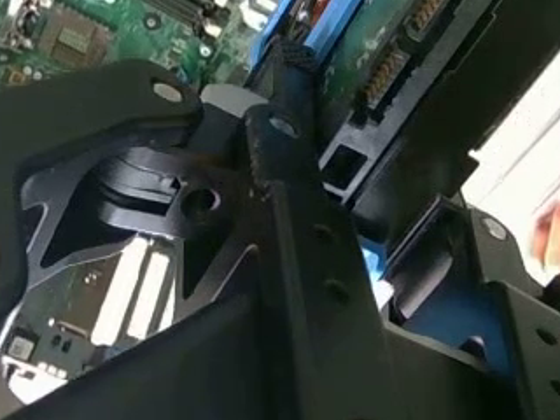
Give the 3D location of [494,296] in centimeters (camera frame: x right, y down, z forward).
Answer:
(3.1, 1.3, 10.2)

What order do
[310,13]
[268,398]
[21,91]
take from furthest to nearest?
1. [310,13]
2. [21,91]
3. [268,398]

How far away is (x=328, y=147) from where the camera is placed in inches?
5.05

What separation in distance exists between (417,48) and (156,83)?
45mm

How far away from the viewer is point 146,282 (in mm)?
515

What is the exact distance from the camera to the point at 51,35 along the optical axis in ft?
1.461

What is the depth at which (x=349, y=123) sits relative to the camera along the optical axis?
0.412 ft

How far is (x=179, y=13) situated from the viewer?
0.424 metres

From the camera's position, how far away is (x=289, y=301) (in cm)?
7.8

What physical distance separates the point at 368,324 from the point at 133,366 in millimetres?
26

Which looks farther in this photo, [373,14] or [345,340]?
[373,14]

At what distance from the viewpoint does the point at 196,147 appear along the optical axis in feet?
0.383

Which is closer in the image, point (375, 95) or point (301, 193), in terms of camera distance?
point (301, 193)

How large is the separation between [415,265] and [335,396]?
0.068 meters

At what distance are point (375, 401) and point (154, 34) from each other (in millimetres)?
404

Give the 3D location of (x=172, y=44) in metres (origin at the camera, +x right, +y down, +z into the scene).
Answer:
(-0.069, -0.107, 0.445)

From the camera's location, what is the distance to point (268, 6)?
0.353 meters

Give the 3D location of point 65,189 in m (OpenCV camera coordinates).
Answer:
(-0.029, -0.003, 0.096)

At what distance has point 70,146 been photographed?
0.089 metres

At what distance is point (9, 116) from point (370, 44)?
6.7 centimetres

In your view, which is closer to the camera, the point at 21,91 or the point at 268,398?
the point at 268,398

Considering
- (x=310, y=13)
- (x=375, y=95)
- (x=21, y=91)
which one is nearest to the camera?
(x=21, y=91)
